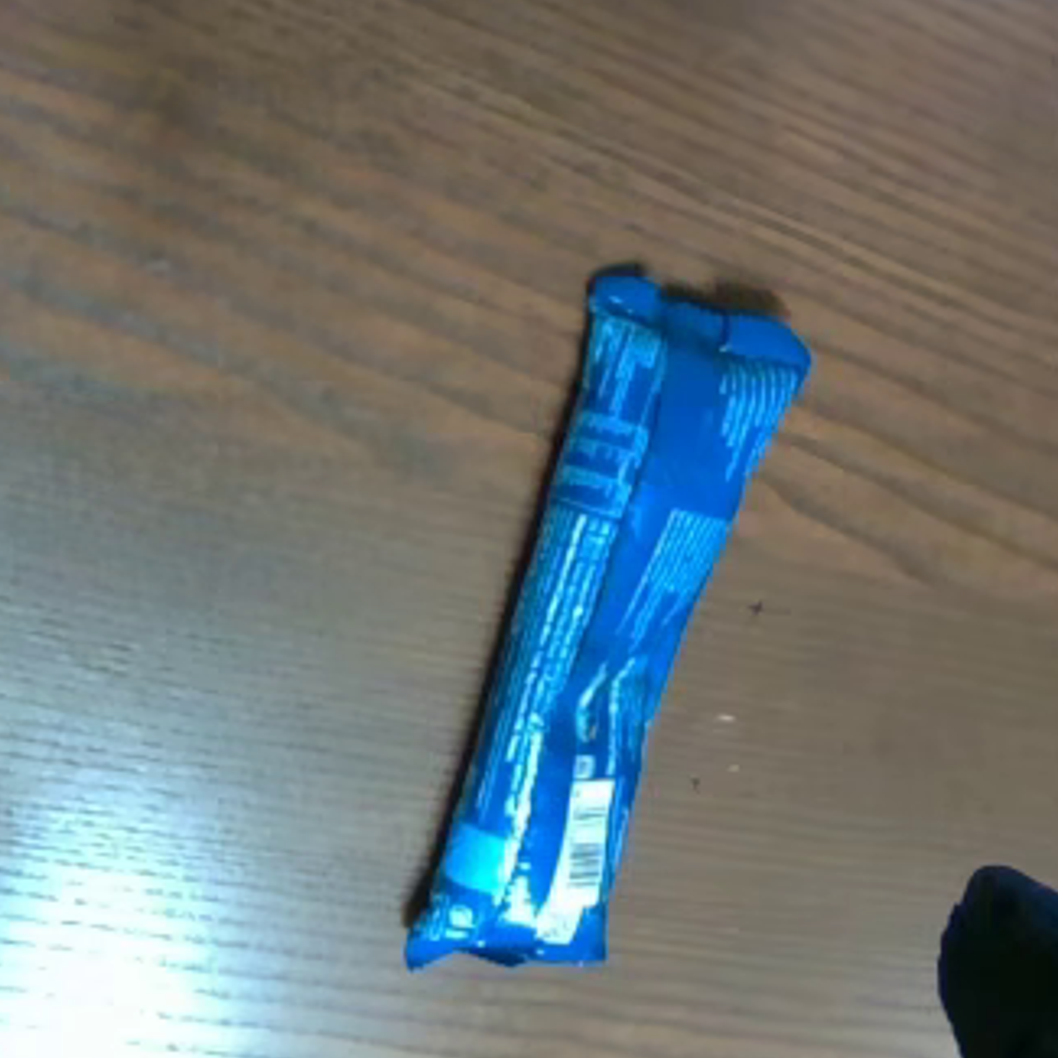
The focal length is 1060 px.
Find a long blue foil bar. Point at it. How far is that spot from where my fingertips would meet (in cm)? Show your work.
Where the fingertips would meet: pixel (424, 927), depth ≈ 9.5 cm
Long blue foil bar: pixel (698, 369), depth ≈ 26.9 cm
Forward = object depth - fingertip depth = 26.9 - 9.5 = 17.4 cm
Right of the fingertips ≈ 6.8 cm
Down from the fingertips ≈ -8.1 cm
Distance = √(forward² + right² + down²) = √(17.4² + 6.8² + (-8.1)²) = 20.4 cm
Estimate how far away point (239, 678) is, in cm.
28.3
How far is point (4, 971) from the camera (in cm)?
28.3
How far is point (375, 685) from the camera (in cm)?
29.4
